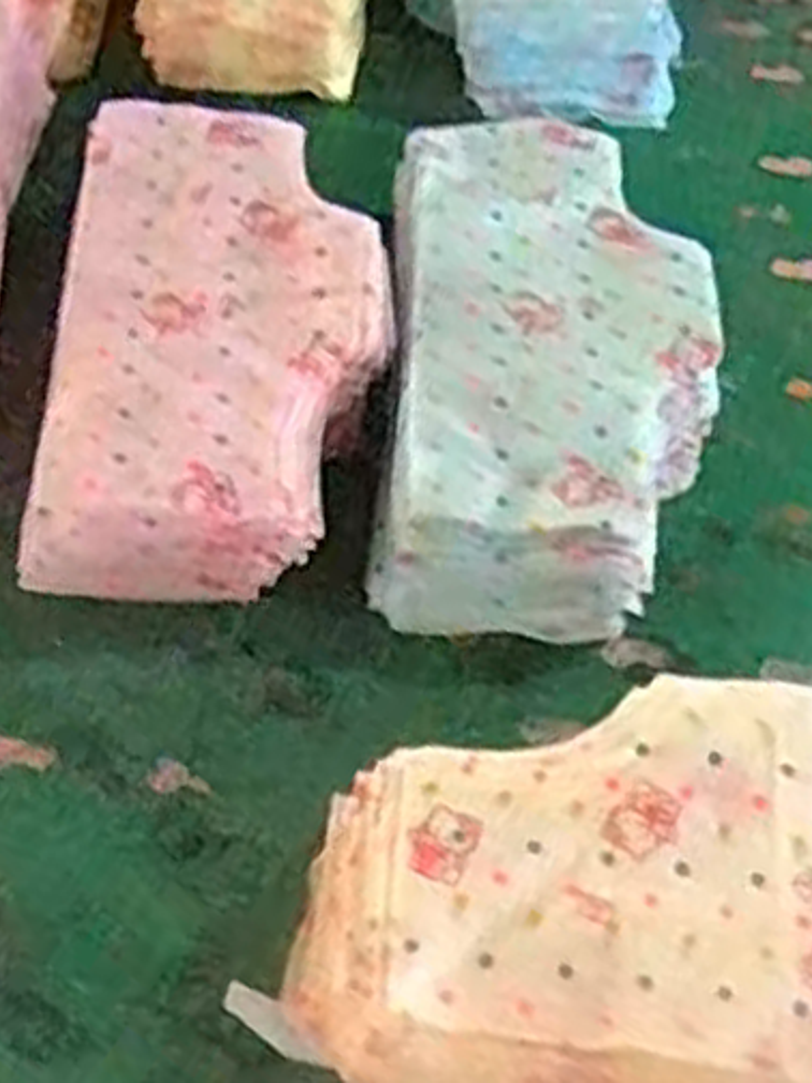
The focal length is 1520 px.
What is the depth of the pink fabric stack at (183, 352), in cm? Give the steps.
Edge pixels: (262, 112), (177, 601)
Real size ≈ 26.3 cm
Size in the image = sqrt((262 - 177)^2 + (601 - 112)^2) = 496 px
Distance = focal length * real size / size in the image = 1520 * 26.3 / 496 = 80.6 cm
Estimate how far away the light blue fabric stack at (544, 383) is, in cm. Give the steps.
Edge pixels: (567, 122), (528, 638)
Real size ≈ 27.8 cm
Size in the image = sqrt((567 - 528)^2 + (638 - 122)^2) = 517 px
Distance = focal length * real size / size in the image = 1520 * 27.8 / 517 = 81.7 cm
